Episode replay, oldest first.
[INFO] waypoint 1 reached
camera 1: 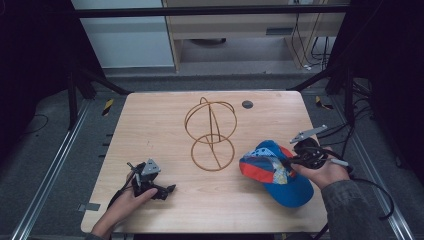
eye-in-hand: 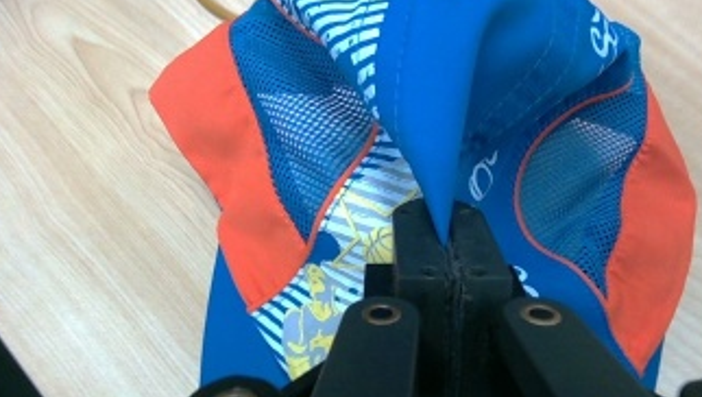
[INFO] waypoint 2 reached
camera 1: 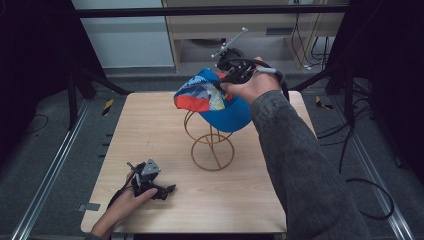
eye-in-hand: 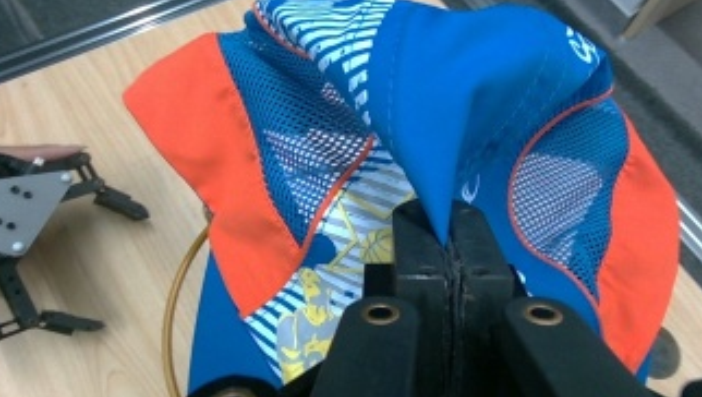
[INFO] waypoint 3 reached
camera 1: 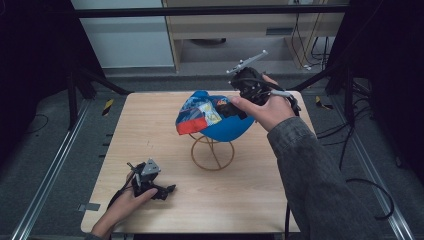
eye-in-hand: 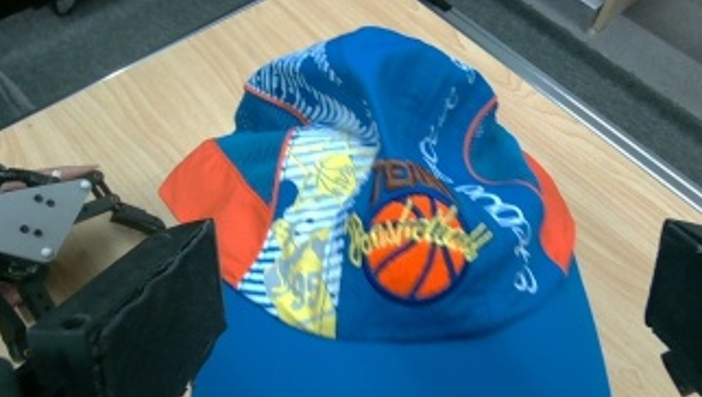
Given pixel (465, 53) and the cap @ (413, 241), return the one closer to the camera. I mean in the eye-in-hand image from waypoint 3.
cap @ (413, 241)
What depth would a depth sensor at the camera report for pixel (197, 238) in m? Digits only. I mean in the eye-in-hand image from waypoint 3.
0.083
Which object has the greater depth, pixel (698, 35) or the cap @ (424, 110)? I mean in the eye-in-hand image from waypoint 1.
pixel (698, 35)
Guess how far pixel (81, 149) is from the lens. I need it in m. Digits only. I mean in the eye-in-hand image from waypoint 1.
0.273
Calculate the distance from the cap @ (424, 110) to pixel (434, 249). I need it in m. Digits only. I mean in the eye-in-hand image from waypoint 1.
0.028
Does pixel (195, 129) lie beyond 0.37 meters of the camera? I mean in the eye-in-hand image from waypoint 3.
Yep
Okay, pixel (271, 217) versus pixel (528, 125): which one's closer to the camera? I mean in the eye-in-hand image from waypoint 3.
pixel (271, 217)
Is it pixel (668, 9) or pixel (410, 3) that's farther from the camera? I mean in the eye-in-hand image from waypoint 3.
pixel (668, 9)
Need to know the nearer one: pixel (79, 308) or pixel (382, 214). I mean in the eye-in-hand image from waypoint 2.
pixel (382, 214)
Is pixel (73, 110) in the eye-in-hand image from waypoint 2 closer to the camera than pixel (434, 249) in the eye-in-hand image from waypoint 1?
Nope
